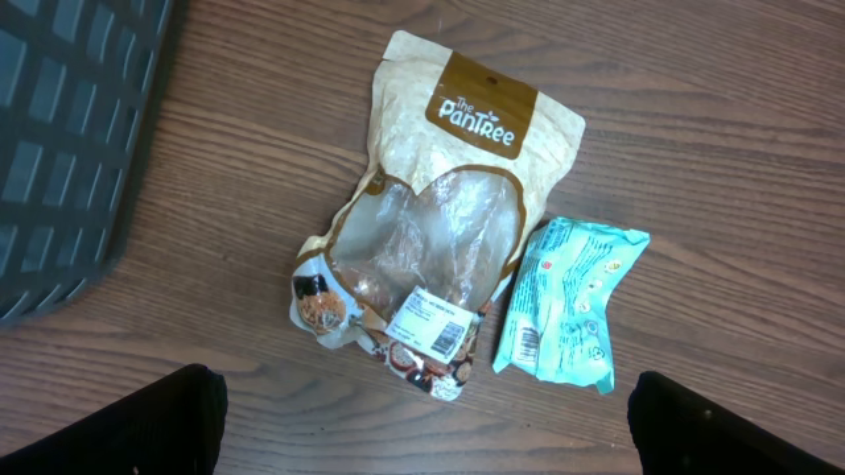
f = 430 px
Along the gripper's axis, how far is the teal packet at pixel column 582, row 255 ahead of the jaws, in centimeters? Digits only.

18.1

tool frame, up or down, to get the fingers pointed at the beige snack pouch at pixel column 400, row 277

down

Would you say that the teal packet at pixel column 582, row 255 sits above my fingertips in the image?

Yes

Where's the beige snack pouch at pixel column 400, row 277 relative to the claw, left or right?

left

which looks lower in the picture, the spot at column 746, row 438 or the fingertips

The spot at column 746, row 438

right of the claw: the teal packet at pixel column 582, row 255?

Yes

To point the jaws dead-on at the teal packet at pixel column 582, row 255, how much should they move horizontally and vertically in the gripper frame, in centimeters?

10.6 to the right / 6.3 down

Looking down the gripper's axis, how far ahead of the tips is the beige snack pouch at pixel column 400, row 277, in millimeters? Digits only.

164

